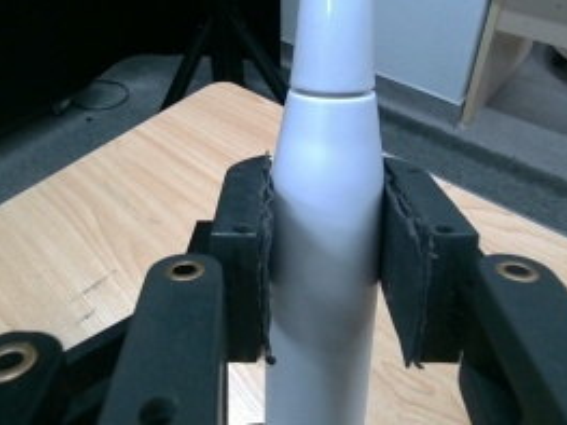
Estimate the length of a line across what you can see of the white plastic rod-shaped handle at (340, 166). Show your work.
Physical span ≈ 2.1 cm
Edge pixels: (274, 164), (382, 168)
Apparent span = sqrt((382 - 274)^2 + (168 - 164)^2) = 108 px
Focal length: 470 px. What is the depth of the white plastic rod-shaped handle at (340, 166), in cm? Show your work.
Depth = focal length * physical span / apparent span = 470 * 2.1 / 108 = 9.1 cm
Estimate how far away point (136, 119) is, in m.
1.544
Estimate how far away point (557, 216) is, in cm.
116.4
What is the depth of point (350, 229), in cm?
8.9
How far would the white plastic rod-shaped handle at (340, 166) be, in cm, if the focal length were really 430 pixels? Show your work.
Depth = focal length * physical span / apparent span = 430 * 2.1 / 108 = 8.4 cm
